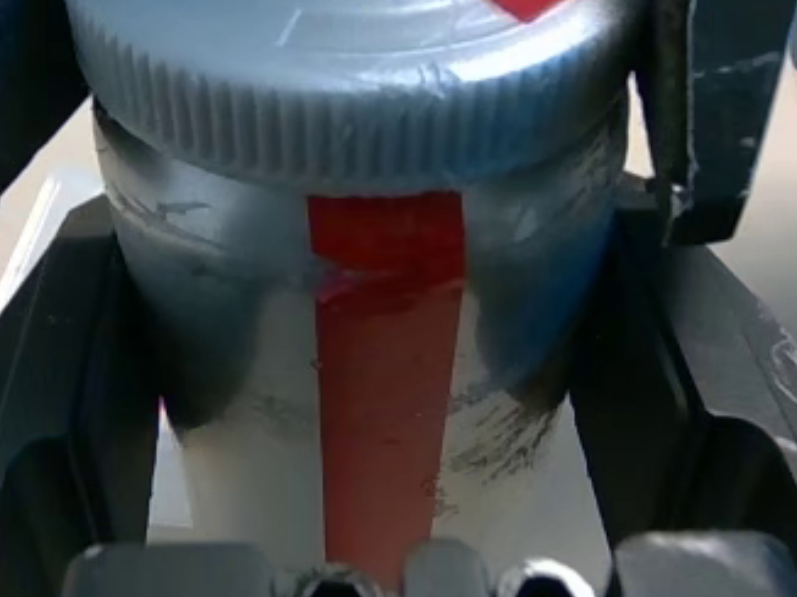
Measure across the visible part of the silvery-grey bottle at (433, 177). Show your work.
True size ≈ 4.8 cm
Endpoints: (119, 230), (625, 145)
Size in pixels = √((625 - 119)² + (230 - 145)²) = 513 px
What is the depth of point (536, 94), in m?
0.07
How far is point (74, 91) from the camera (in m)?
0.11
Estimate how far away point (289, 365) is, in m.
0.09
